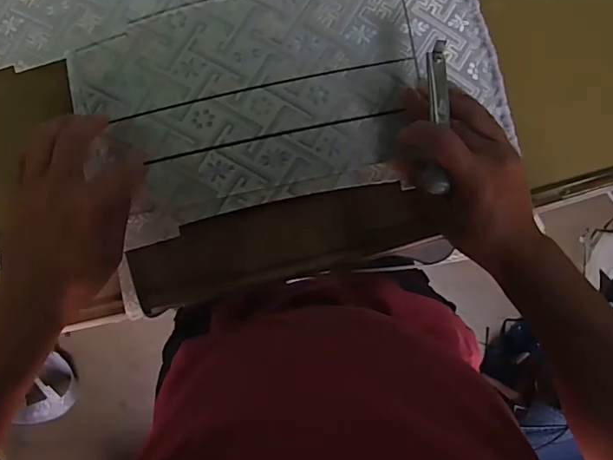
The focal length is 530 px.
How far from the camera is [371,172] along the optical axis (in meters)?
0.415

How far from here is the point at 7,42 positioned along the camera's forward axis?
377mm

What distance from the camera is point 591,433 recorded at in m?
0.353

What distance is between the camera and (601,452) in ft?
1.132

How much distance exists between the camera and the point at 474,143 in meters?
0.363

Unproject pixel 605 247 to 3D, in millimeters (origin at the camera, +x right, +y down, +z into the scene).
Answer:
(907, 50, 1416)

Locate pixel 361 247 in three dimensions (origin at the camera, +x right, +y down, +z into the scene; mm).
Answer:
(46, 14, 440)

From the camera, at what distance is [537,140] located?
0.460m

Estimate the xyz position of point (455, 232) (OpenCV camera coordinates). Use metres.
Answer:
(0.115, 0.002, 0.397)

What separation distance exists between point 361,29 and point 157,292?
10.73 inches

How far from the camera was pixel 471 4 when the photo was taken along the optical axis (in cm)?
41.3

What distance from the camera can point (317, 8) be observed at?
1.320ft

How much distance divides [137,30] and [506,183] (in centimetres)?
30.2

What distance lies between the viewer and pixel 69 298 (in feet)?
1.093
